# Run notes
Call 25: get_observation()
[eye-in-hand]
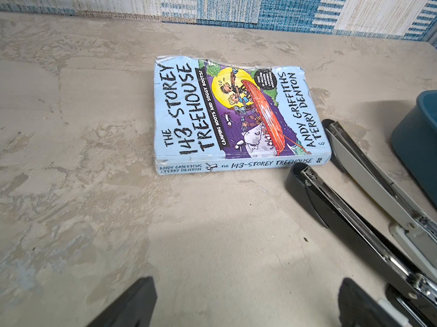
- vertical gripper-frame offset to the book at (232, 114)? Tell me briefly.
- About 35mm up.
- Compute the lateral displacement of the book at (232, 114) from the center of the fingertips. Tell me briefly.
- Around 11mm left.
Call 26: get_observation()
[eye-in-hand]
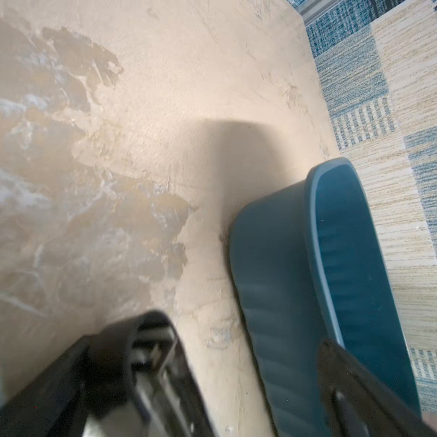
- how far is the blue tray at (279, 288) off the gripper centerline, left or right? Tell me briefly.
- It comes to 42mm right.
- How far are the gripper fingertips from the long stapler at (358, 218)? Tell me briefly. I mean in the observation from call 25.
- Something like 150mm.
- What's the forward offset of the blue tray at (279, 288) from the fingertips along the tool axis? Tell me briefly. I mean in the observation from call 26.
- 42mm or so.
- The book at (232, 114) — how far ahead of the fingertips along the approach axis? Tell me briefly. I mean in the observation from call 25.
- Something like 180mm.
